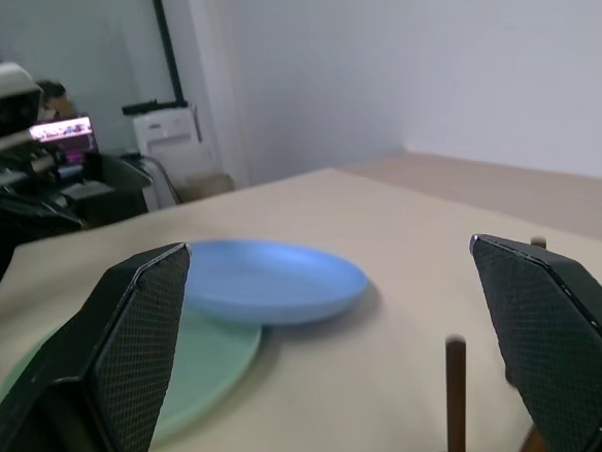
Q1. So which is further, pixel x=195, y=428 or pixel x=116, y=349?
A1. Pixel x=195, y=428

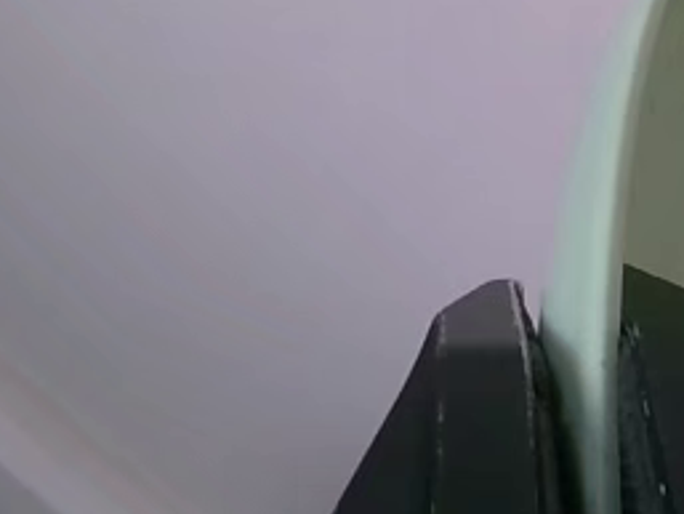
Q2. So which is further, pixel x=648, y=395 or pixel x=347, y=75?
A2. Pixel x=347, y=75

